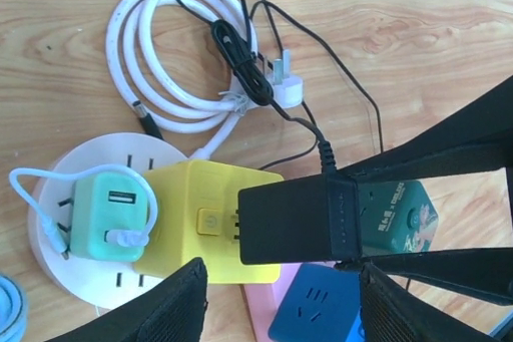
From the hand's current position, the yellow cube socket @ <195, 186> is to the left.
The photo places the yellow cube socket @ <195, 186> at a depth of 20 cm.
